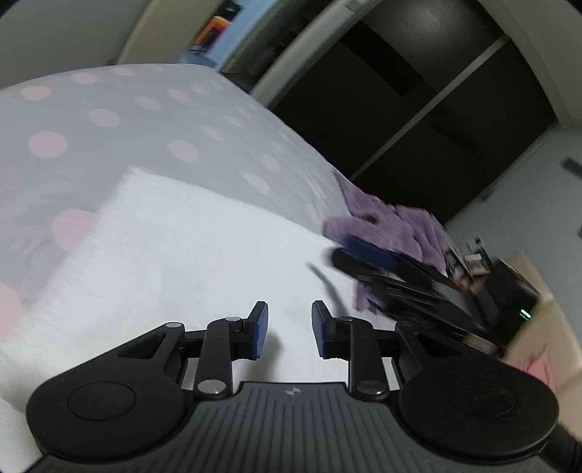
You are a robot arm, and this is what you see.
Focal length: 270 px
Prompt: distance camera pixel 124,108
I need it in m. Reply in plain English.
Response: The distance between the lens and pixel 124,108 is 0.431m.

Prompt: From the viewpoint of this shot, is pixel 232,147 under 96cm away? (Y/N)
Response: Y.

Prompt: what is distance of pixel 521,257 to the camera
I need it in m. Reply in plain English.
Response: In this image, the depth of pixel 521,257 is roughly 1.209m.

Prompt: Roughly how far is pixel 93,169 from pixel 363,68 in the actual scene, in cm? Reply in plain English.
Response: The Euclidean distance from pixel 93,169 to pixel 363,68 measures 195.7cm.

